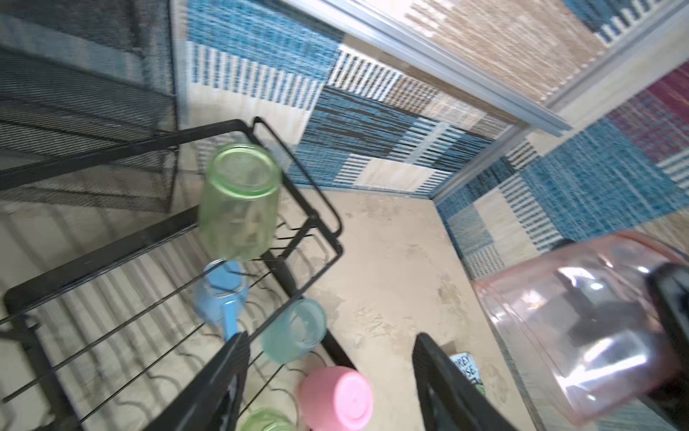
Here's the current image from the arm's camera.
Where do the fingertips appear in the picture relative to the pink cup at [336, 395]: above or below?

Above

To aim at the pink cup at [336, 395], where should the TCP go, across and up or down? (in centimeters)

0.4cm right and 24.6cm down

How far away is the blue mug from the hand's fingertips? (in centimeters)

25.3cm

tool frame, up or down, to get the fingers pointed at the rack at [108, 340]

Down

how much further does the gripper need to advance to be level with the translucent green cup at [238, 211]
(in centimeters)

12.6cm

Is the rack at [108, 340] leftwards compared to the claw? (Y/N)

Y

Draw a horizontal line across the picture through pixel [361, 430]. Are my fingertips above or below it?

Above

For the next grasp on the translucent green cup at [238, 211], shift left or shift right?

Left

